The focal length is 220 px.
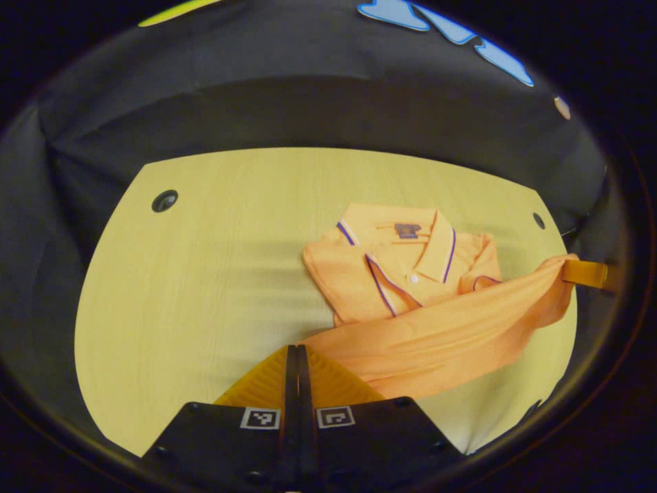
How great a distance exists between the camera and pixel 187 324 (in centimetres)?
28.0

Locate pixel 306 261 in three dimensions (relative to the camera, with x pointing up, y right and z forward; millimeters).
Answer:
(-27, -35, 347)

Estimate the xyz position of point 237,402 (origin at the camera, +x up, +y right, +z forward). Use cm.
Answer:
(-7.6, -3.6, 6.5)

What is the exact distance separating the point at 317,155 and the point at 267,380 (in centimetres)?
52.5

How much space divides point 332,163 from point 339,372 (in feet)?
1.60

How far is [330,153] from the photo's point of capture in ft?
1.66

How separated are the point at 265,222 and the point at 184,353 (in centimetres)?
30.3

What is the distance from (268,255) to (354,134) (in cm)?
38.8

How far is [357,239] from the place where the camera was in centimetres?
38.2

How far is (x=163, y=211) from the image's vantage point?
1.251 ft

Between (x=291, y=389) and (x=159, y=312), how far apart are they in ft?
1.13

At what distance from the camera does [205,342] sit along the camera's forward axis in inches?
10.59

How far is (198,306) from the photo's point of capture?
0.30 meters

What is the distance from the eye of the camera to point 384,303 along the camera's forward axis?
0.32 m

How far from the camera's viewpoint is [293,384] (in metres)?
0.09

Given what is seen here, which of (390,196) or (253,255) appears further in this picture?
(390,196)

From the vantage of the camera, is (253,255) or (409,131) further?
(409,131)

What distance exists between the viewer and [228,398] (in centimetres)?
6.7

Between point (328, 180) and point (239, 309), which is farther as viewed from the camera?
point (328, 180)

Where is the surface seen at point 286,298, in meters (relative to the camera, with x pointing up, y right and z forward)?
(-0.092, -0.064, 0.324)

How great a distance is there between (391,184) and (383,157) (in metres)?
0.11
